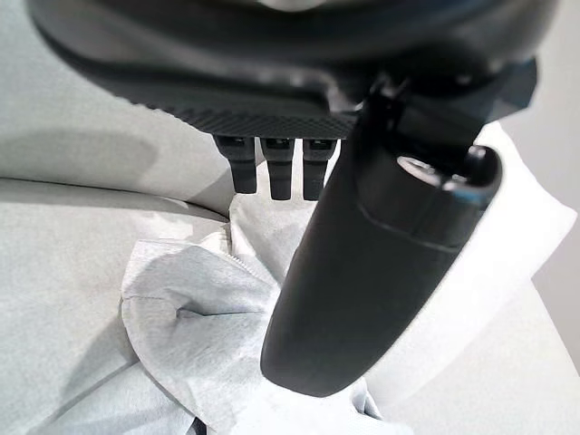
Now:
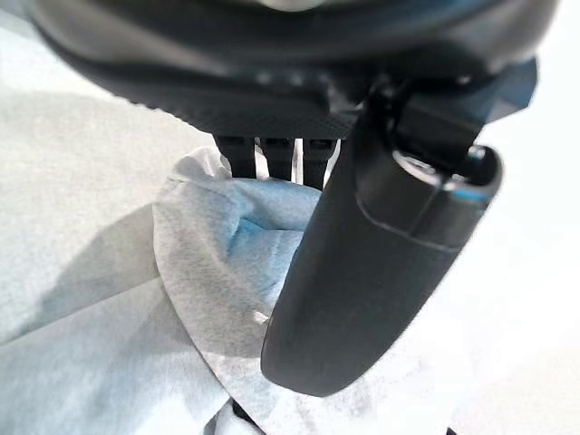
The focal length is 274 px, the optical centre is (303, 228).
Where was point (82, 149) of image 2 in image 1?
[61, 279]
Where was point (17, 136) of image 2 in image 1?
[15, 283]
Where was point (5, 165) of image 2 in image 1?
[11, 309]
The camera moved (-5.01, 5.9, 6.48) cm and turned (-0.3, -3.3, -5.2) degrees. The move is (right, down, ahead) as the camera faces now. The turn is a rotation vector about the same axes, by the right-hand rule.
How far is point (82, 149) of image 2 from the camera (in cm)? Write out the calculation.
Match in image 1: (61, 279)
Lens distortion: small
Corrected for the turn = (61, 279) rotated by (0.3, 3.3, 5.2) degrees = (85, 255)
Disparity in y = 255 - 149 = 106 px
Pixels from centre = 255 - 228 = 27 px
Depth = (focal length * move down - pixels from centre * move ahead) / disparity = (274 * 5.9 - 27 * 6.48) / 106 = (1616.6 - 174.96) / 106 = 1441.64 / 106 = 13.6 cm
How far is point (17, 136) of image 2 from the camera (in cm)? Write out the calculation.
Match in image 1: (15, 283)
Lens distortion: small
Corrected for the turn = (15, 283) rotated by (0.3, 3.3, 5.2) degrees = (43, 254)
Disparity in y = 254 - 136 = 118 px
Pixels from centre = 254 - 228 = 26 px
Depth = (focal length * move down - pixels from centre * move ahead) / disparity = (274 * 5.9 - 26 * 6.48) / 118 = (1616.6 - 168.48) / 118 = 1448.12 / 118 = 12.3 cm
